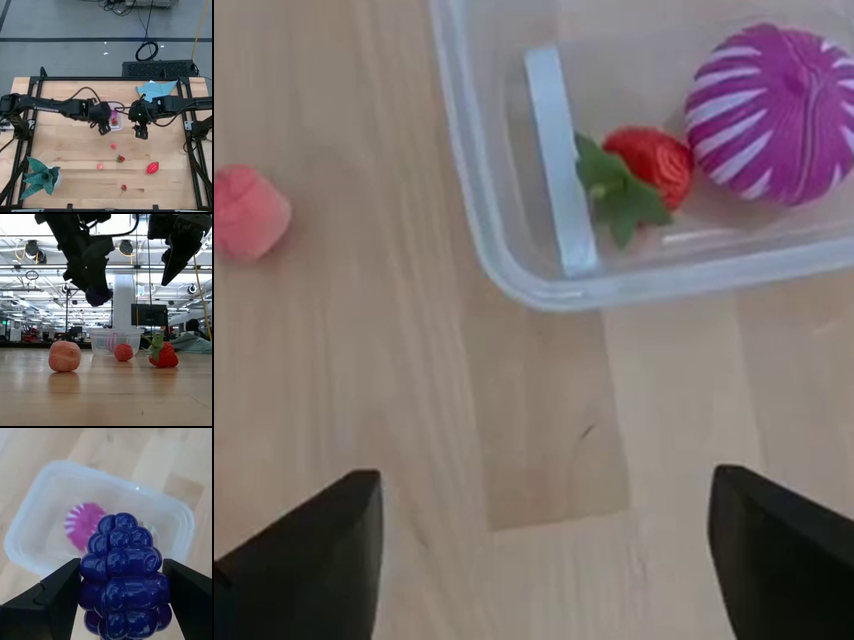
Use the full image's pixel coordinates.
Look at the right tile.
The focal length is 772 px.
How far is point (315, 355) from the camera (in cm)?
26.5
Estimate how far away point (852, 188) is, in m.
0.268
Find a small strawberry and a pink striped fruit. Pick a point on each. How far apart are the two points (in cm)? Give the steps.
Small strawberry: pixel (638, 170), depth ~ 23.9 cm
Pink striped fruit: pixel (783, 110), depth ~ 22.7 cm
Gap in the image plane ~ 4.3 cm
Depth gap = 23.9 - 22.7 = 1.2 cm
Distance = sqrt(gap in the image plane**2 + depth gap**2) = sqrt(4.3**2 + 1.2**2) = 4.5 cm
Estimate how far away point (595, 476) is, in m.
0.261
